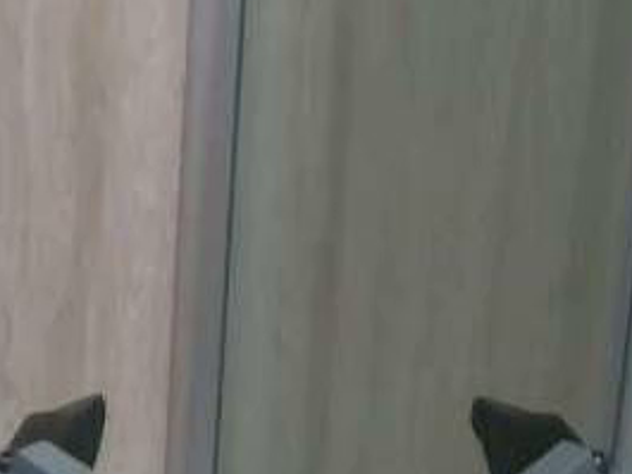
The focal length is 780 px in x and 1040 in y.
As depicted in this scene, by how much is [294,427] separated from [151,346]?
14.6 centimetres

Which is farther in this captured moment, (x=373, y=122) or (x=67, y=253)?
(x=67, y=253)

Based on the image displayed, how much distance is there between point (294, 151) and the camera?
0.597 meters

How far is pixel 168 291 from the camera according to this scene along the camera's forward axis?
67.4 centimetres

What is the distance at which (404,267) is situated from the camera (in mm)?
514

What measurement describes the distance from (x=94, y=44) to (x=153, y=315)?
184 millimetres

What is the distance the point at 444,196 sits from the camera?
48.6cm

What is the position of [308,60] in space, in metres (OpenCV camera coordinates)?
(-0.006, -0.099, 0.577)

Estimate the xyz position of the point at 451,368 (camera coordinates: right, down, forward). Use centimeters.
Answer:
(8.1, 5.8, 48.6)

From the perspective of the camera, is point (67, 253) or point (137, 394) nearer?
point (67, 253)

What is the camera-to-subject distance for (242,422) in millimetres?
663

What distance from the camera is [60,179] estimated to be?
0.600 metres

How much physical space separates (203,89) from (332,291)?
17.5 centimetres

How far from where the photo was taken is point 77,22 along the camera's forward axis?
0.584m

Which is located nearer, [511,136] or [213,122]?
[511,136]

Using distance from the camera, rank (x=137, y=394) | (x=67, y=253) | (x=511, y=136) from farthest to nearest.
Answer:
(x=137, y=394), (x=67, y=253), (x=511, y=136)

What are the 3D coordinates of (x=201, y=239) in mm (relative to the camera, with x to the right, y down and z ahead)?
(-98, 0, 661)

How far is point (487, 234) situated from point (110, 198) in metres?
0.314

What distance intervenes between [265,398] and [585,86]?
1.087ft

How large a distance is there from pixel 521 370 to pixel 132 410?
0.361m

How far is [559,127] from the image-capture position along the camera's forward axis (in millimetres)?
422

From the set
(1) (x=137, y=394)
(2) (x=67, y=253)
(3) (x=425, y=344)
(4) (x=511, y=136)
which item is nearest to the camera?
(4) (x=511, y=136)

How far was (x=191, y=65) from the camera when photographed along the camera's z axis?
0.642m
